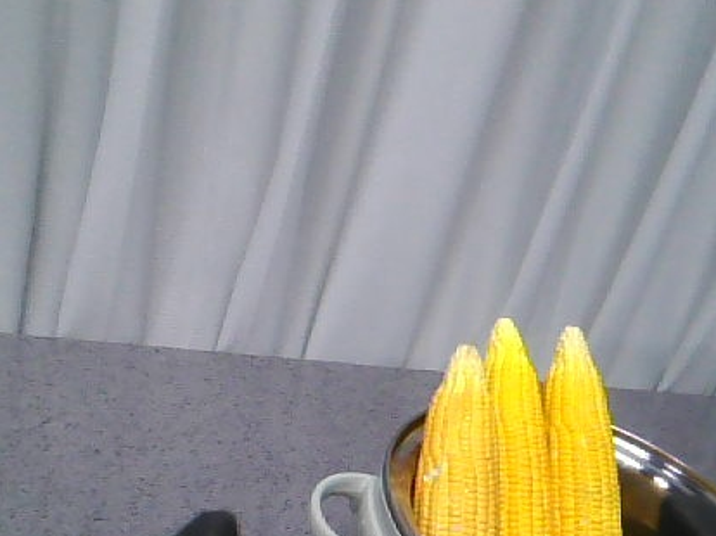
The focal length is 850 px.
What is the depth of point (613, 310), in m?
0.932
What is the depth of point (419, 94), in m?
0.733
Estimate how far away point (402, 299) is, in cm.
82.8
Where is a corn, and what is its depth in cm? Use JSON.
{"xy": [576, 400], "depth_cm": 53.4}
